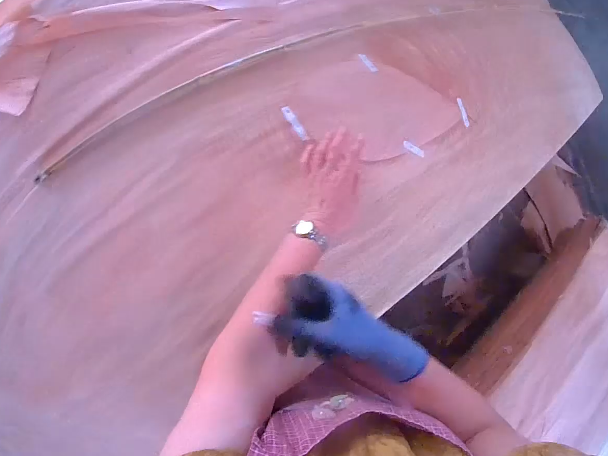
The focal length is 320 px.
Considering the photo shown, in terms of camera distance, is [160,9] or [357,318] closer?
[357,318]

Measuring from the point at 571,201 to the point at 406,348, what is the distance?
2052 mm

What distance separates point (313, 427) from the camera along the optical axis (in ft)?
0.794

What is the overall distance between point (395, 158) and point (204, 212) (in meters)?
0.349

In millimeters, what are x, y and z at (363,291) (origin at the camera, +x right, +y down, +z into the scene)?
(106, 115, 556)

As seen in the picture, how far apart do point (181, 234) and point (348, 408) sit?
1.147 ft

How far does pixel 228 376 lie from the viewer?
0.280 metres

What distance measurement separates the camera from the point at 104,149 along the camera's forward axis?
44.5 centimetres

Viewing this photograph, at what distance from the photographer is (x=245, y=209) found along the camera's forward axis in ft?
1.653

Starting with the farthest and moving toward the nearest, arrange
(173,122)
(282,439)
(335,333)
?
(173,122) → (335,333) → (282,439)

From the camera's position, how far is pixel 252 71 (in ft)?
1.685

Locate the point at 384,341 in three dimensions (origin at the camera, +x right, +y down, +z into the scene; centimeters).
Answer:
(8.5, 12.4, 32.3)

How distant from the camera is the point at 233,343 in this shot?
31.8cm

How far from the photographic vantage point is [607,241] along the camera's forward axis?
3.156 feet

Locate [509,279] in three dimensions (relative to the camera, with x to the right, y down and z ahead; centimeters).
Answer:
(103.8, 26.6, 136.8)

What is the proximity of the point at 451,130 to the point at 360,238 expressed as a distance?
0.301 m

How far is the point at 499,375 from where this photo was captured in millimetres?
816

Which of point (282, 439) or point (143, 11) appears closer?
point (282, 439)

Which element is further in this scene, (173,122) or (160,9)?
(160,9)

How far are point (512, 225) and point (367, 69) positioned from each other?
1376 mm

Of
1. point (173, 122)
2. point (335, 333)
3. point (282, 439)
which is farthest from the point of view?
point (173, 122)

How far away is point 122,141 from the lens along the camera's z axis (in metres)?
0.450

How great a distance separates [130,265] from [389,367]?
0.407m
